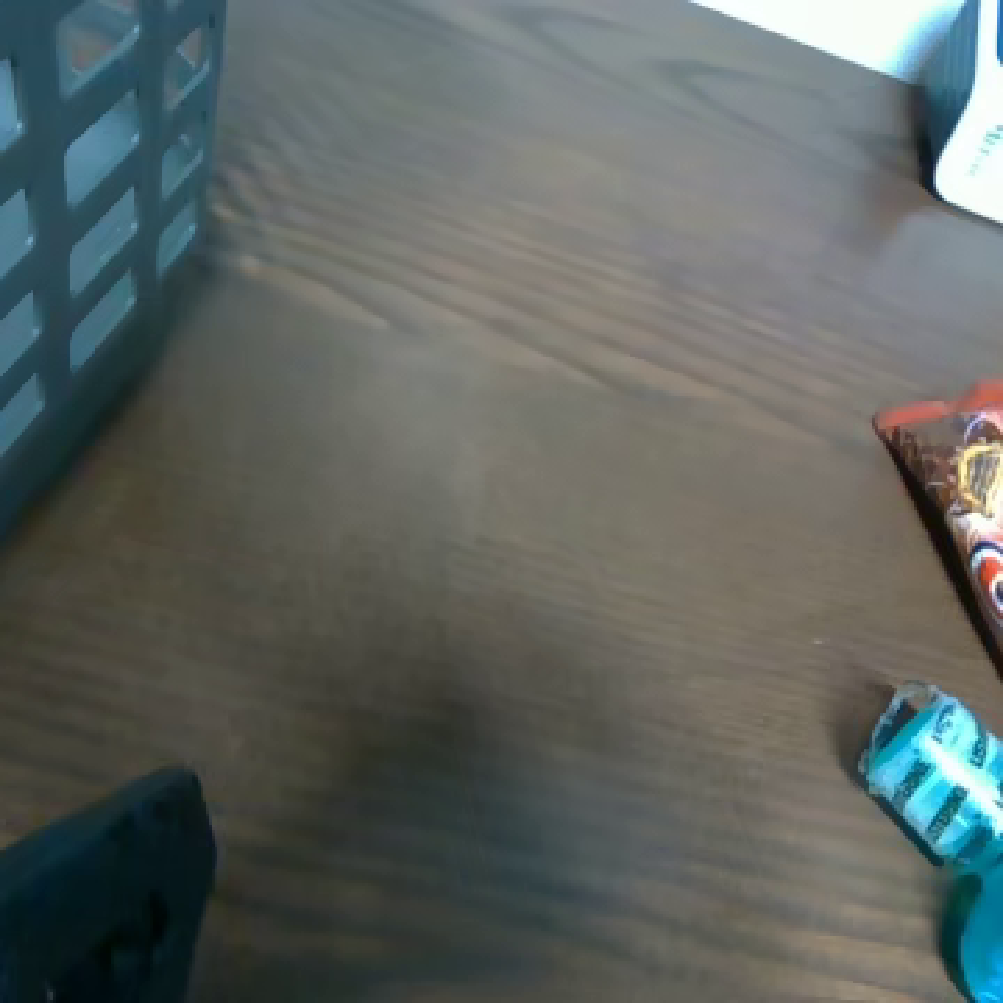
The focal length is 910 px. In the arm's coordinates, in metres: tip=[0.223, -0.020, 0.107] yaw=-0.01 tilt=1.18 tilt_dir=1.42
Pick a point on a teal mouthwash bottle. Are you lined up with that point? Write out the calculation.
Teal mouthwash bottle: at (965, 795)
Going straight down, the gripper lands: below the image
Offset right in the image ≈ 0.117 m
Offset up in the image ≈ 0.053 m
Image right, in the arm's axes = (cos(yaw), sin(yaw)) = (cos(-0.01), sin(-0.01)) = (1.000, -0.010)
Image up, in the arm's axes = (-sin(yaw), cos(yaw)) = (0.010, 1.000)
Move = offset right × image right + offset up × image up = 0.117 × (1.000, -0.010) + 0.053 × (0.010, 1.000) = (0.118, 0.052) m
Target = tip + move = (0.223, -0.020) + (0.118, 0.052) = (0.341, 0.032) m
Distance to move = √(0.118² + 0.052²) = 0.129 m
Lined up (within 0.02 m)? 0.129 ≥ 0.02, so no
